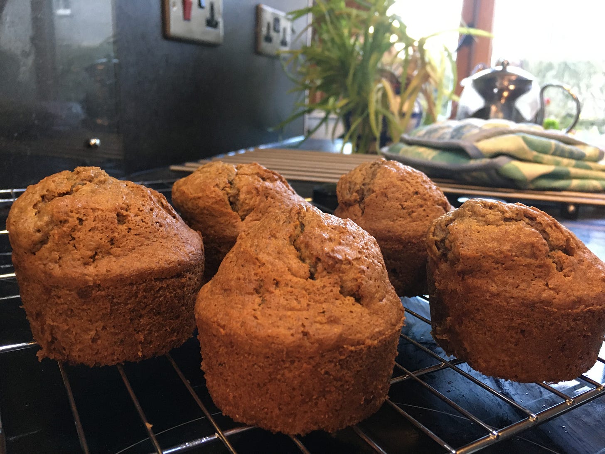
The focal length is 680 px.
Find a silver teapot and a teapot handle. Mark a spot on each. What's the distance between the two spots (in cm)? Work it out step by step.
Silver teapot: pixel (507, 96), depth: about 112.2 cm
Teapot handle: pixel (541, 104), depth: about 114.2 cm
Offset across the image: about 6.4 cm
Depth offset = 114.2 - 112.2 = 2.0 cm
Distance = sqrt(offset across the image^2 + depth offset^2) = sqrt(6.4^2 + 2.0^2) = 6.7 cm
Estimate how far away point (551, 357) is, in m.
0.579
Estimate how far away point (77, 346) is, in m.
0.585
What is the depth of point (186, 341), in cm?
62.1
